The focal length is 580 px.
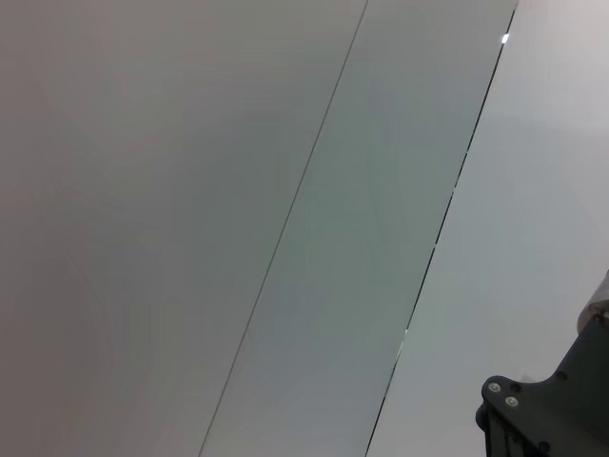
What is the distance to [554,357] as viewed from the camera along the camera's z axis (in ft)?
2.715

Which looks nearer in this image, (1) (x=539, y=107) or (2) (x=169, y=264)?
(2) (x=169, y=264)

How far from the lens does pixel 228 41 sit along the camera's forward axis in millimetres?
518

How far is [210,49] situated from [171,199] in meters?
0.134

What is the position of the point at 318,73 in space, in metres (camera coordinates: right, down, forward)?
(0.021, -0.168, 0.620)

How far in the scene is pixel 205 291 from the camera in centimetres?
55.5

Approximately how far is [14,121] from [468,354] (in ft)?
2.335

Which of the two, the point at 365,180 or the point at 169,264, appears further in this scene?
the point at 365,180

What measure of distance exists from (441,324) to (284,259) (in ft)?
1.248

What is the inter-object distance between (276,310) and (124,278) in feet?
0.693

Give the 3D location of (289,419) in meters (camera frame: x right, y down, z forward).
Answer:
(-0.010, 0.232, 0.717)

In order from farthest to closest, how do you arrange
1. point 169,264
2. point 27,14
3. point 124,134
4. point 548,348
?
1. point 548,348
2. point 169,264
3. point 124,134
4. point 27,14

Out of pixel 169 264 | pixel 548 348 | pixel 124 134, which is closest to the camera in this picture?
pixel 124 134

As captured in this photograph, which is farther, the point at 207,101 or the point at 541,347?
the point at 541,347

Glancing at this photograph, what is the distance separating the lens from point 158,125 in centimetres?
47.8

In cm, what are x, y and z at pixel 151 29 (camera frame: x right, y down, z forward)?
(-11.5, -15.9, 45.8)

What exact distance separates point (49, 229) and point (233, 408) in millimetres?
298

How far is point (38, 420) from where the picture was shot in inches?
17.66

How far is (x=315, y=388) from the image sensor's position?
750 mm

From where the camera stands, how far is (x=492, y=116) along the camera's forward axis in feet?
3.128

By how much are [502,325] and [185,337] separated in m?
0.524

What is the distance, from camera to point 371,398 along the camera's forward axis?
884 millimetres

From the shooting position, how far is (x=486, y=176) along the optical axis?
3.067ft
